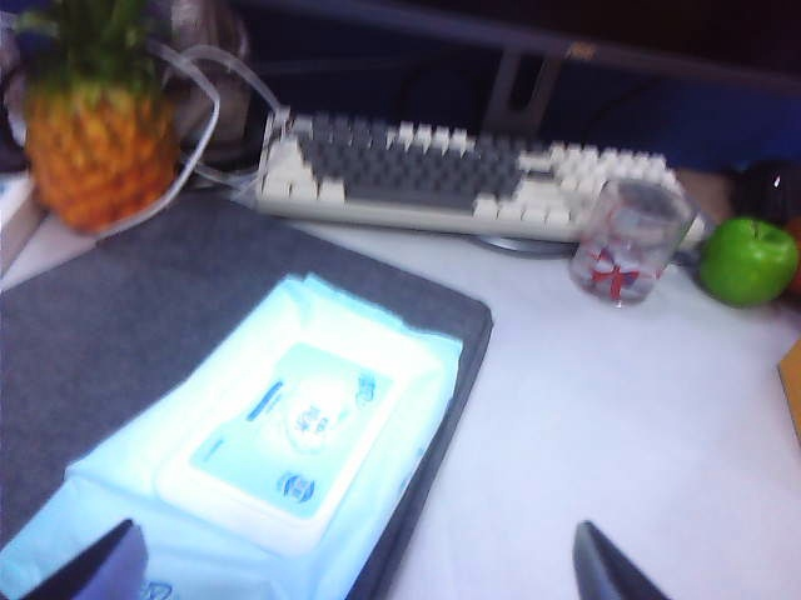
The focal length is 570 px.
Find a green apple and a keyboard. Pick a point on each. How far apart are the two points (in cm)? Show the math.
Green apple: pixel (749, 256), depth ≈ 51.2 cm
Keyboard: pixel (409, 175), depth ≈ 53.5 cm
Gap across the image ≈ 31.4 cm
Depth gap = 53.5 − 51.2 = 2.3 cm
Distance = √(gap across the image² + depth gap²) = √(31.4² + 2.3²) = 31.5 cm
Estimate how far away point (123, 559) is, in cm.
8.7
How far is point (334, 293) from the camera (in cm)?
34.8
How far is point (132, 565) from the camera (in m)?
0.090
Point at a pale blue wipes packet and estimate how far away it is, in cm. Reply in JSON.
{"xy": [243, 444], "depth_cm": 24.6}
